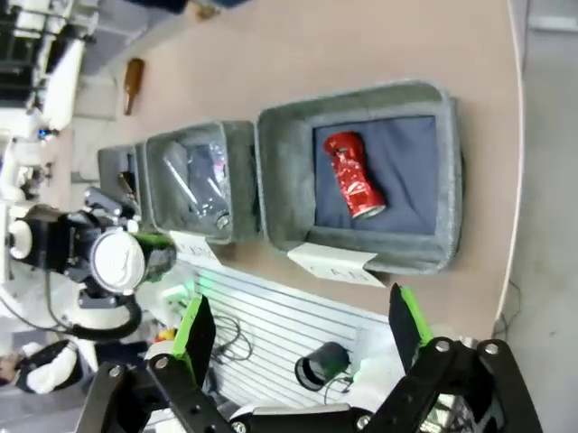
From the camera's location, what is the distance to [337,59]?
47.5 centimetres

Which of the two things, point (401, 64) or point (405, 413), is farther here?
point (401, 64)

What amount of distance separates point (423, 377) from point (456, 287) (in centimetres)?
34.4

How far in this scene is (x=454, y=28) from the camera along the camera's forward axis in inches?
13.52

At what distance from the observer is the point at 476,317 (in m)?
0.358

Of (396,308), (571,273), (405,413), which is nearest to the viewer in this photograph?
(405,413)

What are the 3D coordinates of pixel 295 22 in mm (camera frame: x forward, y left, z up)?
(521, -12, 366)

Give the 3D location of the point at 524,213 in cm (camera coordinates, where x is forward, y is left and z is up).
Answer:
(33.9, -29.6, 1.2)

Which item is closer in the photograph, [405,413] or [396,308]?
[405,413]

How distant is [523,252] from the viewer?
0.340 metres

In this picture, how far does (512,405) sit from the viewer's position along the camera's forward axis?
2.66 inches

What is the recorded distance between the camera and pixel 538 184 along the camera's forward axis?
0.324 metres

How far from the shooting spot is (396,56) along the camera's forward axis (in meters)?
0.409

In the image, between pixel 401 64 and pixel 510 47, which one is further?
pixel 401 64

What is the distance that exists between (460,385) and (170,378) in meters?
0.094

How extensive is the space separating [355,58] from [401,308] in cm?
43.9

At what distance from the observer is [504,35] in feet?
0.988

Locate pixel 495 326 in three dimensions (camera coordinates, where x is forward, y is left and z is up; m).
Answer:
(0.345, -0.262, -0.132)

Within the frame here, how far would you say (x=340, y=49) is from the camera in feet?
1.538

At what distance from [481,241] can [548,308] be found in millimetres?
131

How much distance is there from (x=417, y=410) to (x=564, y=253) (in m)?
0.370

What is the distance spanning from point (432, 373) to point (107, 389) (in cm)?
10.0

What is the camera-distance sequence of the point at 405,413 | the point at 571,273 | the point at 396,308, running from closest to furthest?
1. the point at 405,413
2. the point at 396,308
3. the point at 571,273
